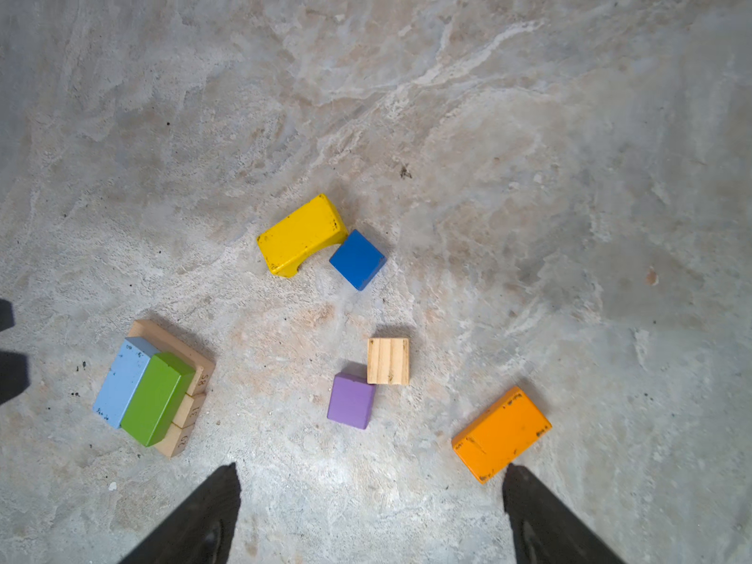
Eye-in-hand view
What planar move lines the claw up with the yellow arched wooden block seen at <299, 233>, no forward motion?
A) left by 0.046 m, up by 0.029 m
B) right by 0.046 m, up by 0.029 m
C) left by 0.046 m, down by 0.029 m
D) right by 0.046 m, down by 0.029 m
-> A
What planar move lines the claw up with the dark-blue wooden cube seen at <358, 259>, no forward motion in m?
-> left by 0.005 m, up by 0.013 m
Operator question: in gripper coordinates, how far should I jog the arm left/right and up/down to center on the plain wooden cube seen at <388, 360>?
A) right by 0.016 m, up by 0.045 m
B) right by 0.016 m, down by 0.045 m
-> B
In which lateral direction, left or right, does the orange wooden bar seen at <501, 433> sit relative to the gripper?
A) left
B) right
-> B
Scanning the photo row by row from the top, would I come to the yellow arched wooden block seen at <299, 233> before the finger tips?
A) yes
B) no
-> A
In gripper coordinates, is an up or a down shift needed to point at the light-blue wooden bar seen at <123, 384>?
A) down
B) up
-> A
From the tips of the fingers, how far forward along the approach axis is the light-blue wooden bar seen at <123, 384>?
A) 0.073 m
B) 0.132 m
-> B
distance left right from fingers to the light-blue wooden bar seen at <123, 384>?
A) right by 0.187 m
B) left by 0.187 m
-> B
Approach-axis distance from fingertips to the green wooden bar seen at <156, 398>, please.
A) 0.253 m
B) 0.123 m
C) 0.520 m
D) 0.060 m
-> B
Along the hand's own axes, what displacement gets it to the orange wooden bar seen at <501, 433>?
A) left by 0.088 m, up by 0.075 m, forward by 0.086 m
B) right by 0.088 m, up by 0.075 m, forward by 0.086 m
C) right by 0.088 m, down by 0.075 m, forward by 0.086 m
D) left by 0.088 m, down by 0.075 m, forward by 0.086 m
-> C
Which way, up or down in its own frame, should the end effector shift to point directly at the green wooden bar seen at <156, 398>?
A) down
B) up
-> A
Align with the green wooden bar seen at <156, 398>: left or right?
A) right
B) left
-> B
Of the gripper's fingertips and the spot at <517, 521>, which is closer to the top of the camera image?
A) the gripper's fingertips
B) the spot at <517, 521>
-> A
